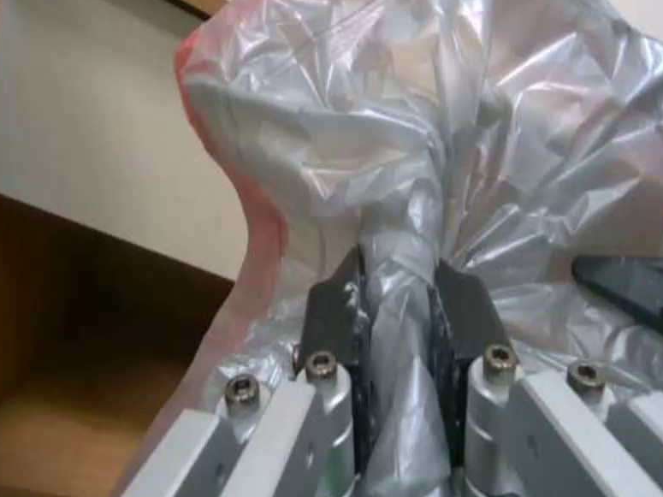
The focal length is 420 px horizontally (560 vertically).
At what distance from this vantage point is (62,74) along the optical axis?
0.32m

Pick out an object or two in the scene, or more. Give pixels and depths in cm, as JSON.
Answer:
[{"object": "bag", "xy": [452, 134], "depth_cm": 14.3}]

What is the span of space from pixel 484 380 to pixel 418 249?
1.66 inches

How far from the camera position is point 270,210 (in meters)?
0.16

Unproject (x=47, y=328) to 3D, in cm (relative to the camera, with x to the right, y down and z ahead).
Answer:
(-34.5, 7.3, 52.8)

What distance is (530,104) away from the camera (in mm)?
147

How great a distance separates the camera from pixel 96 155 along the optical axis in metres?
0.34

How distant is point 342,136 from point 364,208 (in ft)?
0.07

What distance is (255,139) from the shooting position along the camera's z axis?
148 millimetres

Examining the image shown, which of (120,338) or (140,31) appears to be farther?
(120,338)

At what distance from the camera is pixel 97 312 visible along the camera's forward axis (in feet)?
2.07

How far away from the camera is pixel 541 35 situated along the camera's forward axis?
14.9 centimetres

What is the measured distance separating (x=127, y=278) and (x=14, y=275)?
0.830 ft

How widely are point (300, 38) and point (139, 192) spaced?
24.5 cm

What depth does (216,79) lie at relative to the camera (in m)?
0.15

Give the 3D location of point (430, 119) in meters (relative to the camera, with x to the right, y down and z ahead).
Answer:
(0.035, -0.034, 0.142)

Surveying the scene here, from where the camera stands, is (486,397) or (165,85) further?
(165,85)

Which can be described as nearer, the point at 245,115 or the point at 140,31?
the point at 245,115
